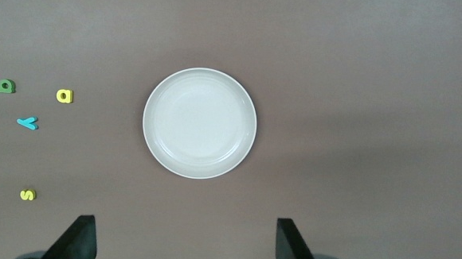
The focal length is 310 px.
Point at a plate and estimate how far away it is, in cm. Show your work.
Pixel: (199, 114)
Edges: (142, 123), (256, 123)
Size in pixels = 256 - 142 = 114 px
Physical size: about 19.9 cm
Distance from the camera = focal length * physical size / size in pixels = 310 * 19.9 / 114 = 54.1 cm
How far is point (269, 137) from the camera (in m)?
0.567
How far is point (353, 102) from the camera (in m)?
0.554
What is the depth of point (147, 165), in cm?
58.1
